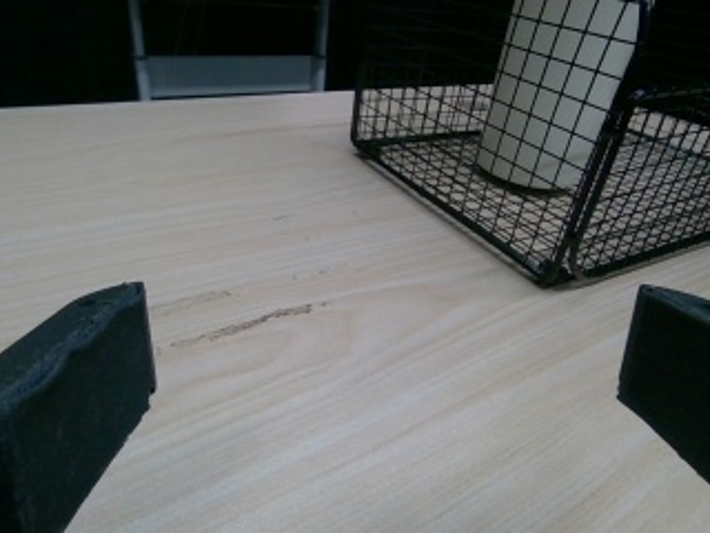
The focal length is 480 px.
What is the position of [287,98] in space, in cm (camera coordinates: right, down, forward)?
(-7.2, -17.9, 51.2)

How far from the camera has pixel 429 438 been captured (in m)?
0.165

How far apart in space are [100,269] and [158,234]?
0.132ft

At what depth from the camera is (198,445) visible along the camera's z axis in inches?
6.04

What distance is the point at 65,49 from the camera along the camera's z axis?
1647 mm

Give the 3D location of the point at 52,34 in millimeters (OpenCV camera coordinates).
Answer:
(-1042, -798, 1620)

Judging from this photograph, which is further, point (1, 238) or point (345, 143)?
point (345, 143)

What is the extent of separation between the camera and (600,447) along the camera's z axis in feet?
0.553

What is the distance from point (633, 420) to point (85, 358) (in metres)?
0.187

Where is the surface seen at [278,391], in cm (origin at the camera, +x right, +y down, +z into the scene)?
(-2.8, 4.6, 17.6)

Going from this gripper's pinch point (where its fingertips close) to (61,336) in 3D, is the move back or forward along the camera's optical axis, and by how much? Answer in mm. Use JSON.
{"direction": "back", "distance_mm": 50}

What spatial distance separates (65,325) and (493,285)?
0.214m

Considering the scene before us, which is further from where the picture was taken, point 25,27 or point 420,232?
point 25,27

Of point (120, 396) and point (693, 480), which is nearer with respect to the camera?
point (120, 396)

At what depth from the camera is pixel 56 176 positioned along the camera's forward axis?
307 mm

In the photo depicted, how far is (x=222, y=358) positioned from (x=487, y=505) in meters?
0.106

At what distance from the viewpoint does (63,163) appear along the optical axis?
1.066 feet

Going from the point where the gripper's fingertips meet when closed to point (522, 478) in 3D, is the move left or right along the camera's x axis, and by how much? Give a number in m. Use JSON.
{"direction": "right", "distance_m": 0.047}

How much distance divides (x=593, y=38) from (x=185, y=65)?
53.71 inches

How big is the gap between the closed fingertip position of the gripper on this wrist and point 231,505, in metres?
0.079

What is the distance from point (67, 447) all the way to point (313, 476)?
0.327 feet

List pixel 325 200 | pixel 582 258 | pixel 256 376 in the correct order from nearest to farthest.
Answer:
pixel 256 376 < pixel 582 258 < pixel 325 200

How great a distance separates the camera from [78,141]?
14.30 inches

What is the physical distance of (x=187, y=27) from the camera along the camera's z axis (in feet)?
5.246

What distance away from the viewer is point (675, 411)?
0.261 feet

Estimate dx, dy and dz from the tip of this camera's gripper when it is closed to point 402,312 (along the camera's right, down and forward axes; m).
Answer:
(0.015, 0.013, 0.109)

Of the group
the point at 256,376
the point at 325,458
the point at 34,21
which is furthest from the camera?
the point at 34,21
